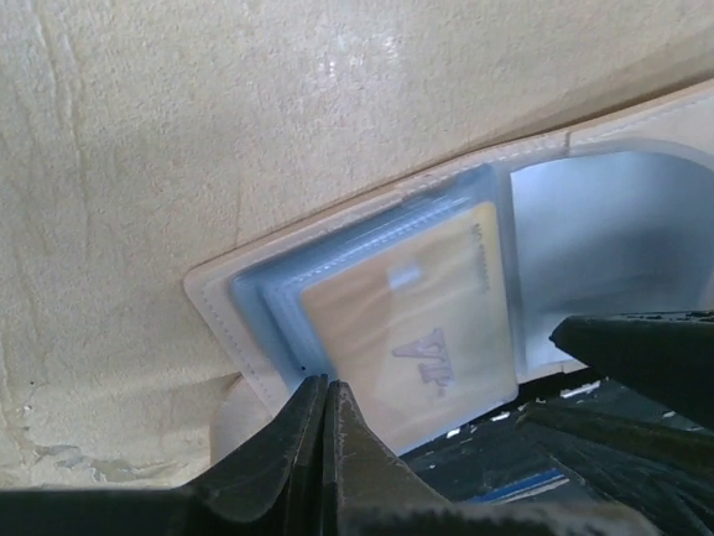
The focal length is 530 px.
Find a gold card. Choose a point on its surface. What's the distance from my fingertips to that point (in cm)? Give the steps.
Where the fingertips would meet: pixel (327, 389), depth ≈ 14.8 cm
Gold card: pixel (407, 315), depth ≈ 14.6 cm
Forward = object depth − fingertip depth = 14.6 − 14.8 = -0.2 cm
Right of the fingertips ≈ 2.2 cm
Down from the fingertips ≈ -2.1 cm
Straight-line distance = √(forward² + right² + down²) = √((-0.2)² + 2.2² + (-2.1)²) = 3.0 cm
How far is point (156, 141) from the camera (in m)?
0.11
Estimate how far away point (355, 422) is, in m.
0.11
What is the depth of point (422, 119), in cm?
12.4
